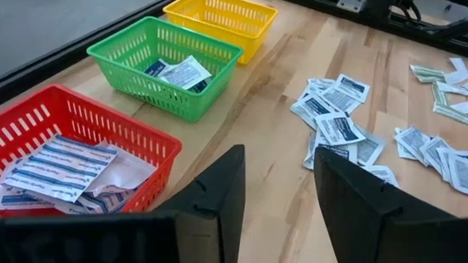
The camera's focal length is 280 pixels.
If the camera wanted to lean toward the green basket seen at column 153, row 40, which way would it lean, right or left? -> left
If a grasp were aimed at the exact centre of this view, on which side of the green basket seen at column 153, row 40 would the gripper close, right or left? -> right
